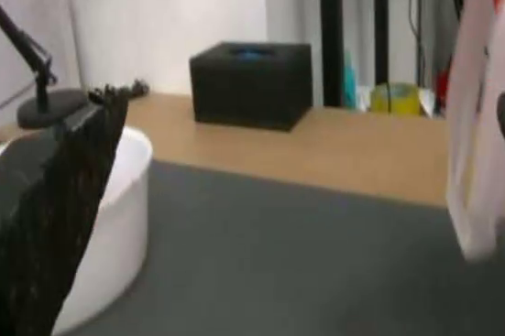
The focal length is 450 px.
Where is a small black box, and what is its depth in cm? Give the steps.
Position in the image: (247, 84)
Edges: (192, 84), (312, 87)
Apparent span = sqrt((312 - 192)**2 + (87 - 84)**2) = 120 px
Physical span ~ 22.6 cm
Depth = focal length * physical span / apparent span = 450 * 22.6 / 120 = 84.8 cm
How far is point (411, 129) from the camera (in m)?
0.746
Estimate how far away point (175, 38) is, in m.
1.003
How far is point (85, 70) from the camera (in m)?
1.144
